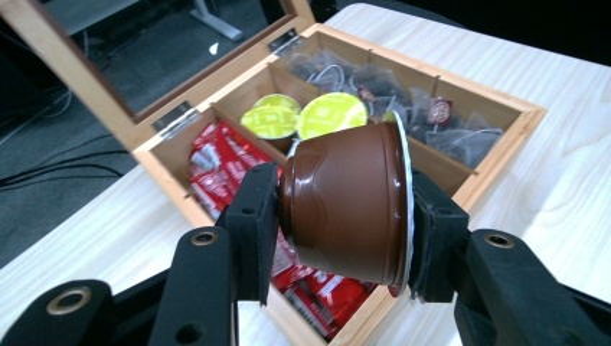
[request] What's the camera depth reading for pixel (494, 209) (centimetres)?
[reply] 26.1 cm
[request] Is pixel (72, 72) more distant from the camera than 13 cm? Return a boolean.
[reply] true
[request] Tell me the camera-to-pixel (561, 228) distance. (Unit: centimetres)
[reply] 24.4 cm
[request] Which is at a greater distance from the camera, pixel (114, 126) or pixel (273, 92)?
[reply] pixel (273, 92)
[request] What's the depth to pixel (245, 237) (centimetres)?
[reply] 7.4 cm
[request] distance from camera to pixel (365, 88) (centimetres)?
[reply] 28.4 cm
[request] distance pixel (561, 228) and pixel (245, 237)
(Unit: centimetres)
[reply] 27.6 cm
